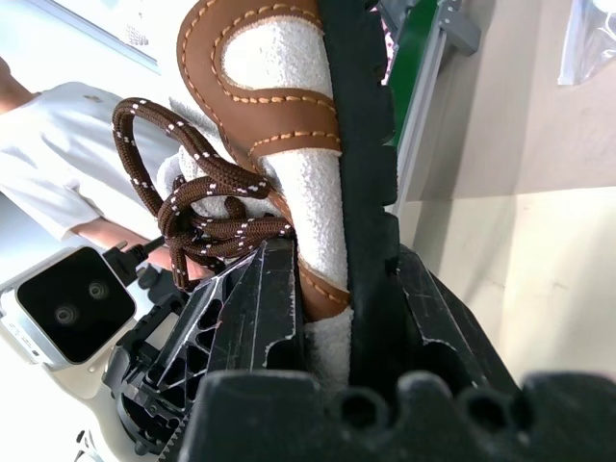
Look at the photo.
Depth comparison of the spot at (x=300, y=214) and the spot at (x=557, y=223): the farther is the spot at (x=557, y=223).
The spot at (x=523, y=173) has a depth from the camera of 340mm.
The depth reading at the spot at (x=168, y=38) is 82mm.
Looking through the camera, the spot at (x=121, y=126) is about 110mm away.
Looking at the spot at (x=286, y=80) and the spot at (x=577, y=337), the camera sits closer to the spot at (x=286, y=80).
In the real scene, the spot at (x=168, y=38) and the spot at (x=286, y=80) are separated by 31mm, point to point.
